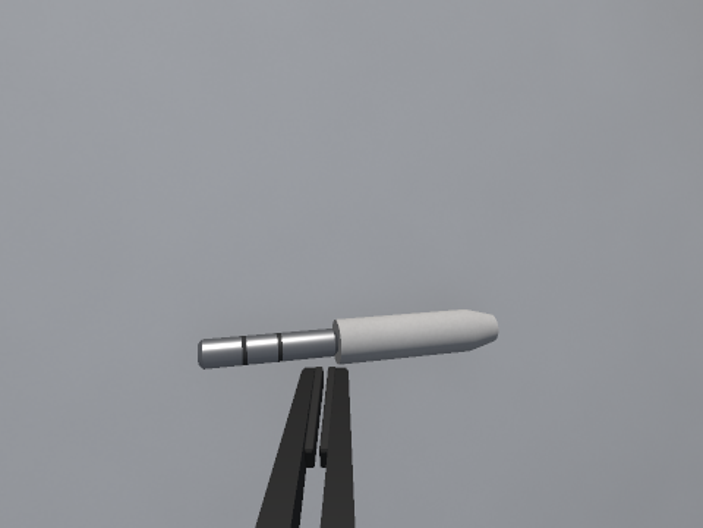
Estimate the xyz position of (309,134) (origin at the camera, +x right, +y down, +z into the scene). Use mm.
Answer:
(-10, -30, 125)

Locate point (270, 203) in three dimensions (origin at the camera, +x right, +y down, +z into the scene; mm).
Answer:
(-18, -14, 124)

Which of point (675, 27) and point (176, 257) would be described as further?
point (675, 27)

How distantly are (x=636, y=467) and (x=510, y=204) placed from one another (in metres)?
0.086

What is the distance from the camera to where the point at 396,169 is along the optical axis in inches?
5.13

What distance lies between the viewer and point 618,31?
5.65 inches

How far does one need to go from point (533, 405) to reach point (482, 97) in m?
0.082

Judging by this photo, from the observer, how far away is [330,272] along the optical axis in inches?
5.03

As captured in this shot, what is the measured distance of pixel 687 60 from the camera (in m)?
0.149

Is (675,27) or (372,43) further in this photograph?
(675,27)

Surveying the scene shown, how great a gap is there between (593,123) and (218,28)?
0.099 m

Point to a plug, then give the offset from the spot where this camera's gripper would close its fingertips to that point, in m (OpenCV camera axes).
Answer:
(358, 339), offset (0.007, -0.008, -0.003)

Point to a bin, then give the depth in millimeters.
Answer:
(375, 195), 129 millimeters

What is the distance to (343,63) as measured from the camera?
0.126 meters

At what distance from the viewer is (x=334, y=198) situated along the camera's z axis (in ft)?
0.417

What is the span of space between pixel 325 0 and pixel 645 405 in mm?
139

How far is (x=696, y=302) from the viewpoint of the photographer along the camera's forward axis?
154 millimetres

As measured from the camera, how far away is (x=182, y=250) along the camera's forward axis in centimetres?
12.0
